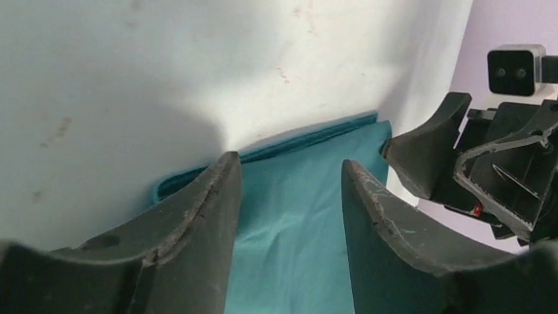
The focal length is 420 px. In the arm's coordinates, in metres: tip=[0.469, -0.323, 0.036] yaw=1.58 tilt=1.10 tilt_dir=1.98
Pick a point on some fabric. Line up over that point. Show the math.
Fabric: at (290, 289)
Going straight down, the gripper lands at: (237, 150)
Error right in the image ≈ 0.028 m
Error up in the image ≈ -0.108 m
Image right, in the arm's axes = (cos(yaw), sin(yaw)) = (cos(1.58), sin(1.58)) = (-0.009, 1.000)
Image up, in the arm's axes = (-sin(yaw), cos(yaw)) = (-1.000, -0.009)
Move = error right * image right + error up * image up = 0.028 * (-0.009, 1.000) + (-0.108) * (-1.000, -0.009) = (0.108, 0.029) m
Target = tip + move = (0.469, -0.323) + (0.108, 0.029) = (0.577, -0.294) m
Length of the move = sqrt(0.108^2 + 0.029^2) = 0.112 m
Lined up before the move (within 0.02 m)? 0.112 >= 0.02, so no
